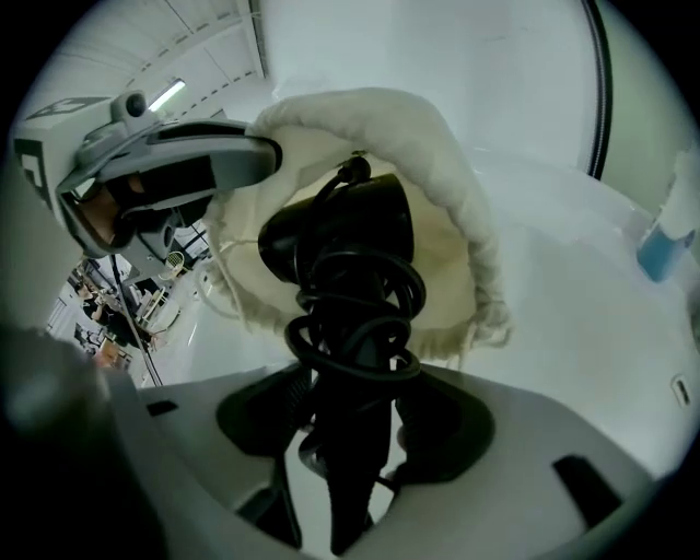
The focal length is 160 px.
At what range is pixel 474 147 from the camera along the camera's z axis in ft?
0.748
